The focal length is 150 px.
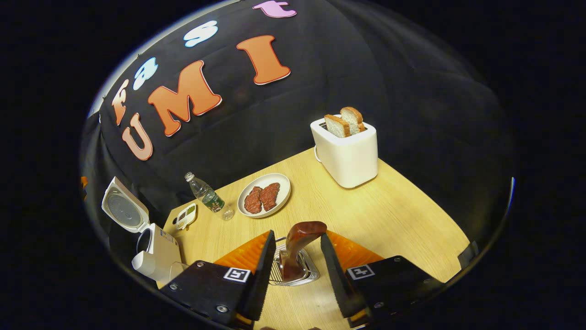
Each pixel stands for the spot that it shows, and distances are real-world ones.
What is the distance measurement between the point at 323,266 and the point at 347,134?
32.2cm

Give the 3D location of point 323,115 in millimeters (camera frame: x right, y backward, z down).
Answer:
(140, -636, -279)

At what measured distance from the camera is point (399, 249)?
0.19 metres

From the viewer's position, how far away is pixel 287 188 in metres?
0.47

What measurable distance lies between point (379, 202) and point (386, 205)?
22 mm

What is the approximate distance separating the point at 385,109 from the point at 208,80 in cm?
88.7

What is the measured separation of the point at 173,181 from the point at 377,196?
1046mm

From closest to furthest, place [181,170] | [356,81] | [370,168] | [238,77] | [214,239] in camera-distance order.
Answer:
[370,168], [214,239], [238,77], [356,81], [181,170]

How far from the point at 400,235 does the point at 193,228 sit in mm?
718

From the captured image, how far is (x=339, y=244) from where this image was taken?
4.31 inches

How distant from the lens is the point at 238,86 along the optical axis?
0.49m

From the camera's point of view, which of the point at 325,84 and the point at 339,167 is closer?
the point at 339,167

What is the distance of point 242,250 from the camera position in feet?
0.33

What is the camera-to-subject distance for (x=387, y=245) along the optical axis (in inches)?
8.29

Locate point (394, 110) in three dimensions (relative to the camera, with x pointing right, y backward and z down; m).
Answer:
(0.514, -0.566, -0.338)

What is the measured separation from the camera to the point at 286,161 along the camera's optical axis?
0.65 meters

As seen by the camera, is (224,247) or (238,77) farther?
(238,77)

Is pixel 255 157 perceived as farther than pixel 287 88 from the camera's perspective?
Yes

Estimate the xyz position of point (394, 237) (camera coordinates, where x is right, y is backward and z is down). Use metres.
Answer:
(0.208, -0.217, 0.160)

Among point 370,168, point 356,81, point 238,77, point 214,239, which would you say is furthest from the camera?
point 356,81

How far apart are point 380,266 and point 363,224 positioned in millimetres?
251

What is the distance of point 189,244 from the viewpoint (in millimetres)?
396

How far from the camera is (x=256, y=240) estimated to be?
119 mm
